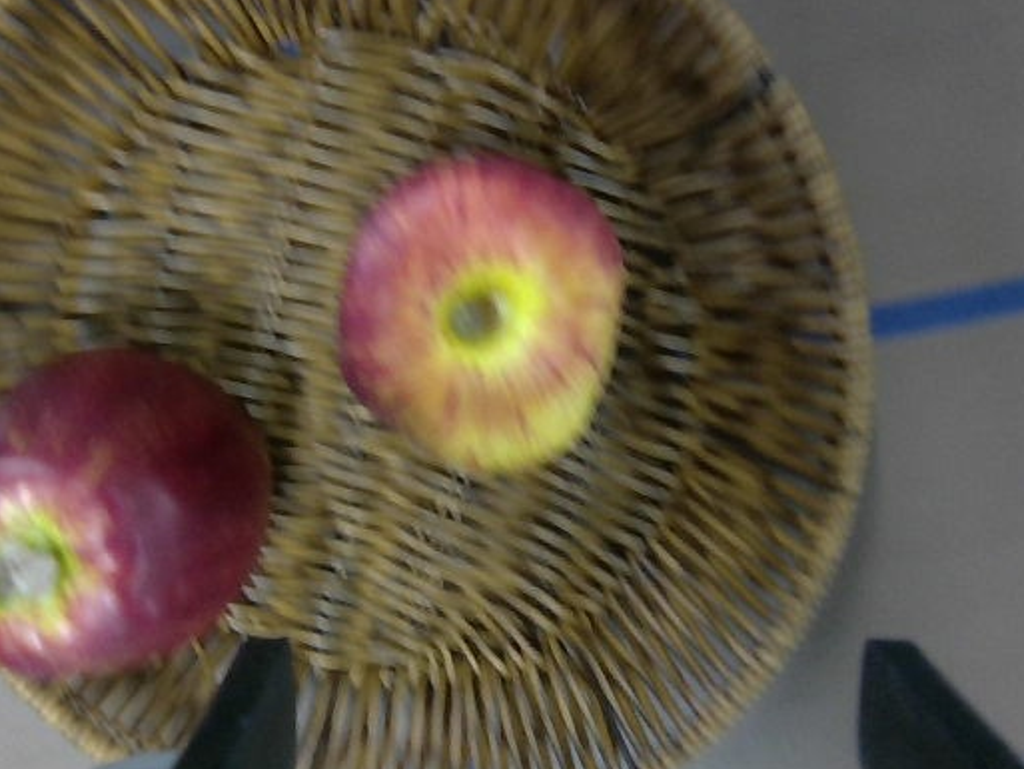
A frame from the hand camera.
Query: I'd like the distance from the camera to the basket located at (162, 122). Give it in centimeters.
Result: 24.9
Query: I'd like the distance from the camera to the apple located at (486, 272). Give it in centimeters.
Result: 19.6
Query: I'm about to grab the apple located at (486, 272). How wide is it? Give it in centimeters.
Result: 6.3
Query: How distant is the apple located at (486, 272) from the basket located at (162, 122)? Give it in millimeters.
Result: 112
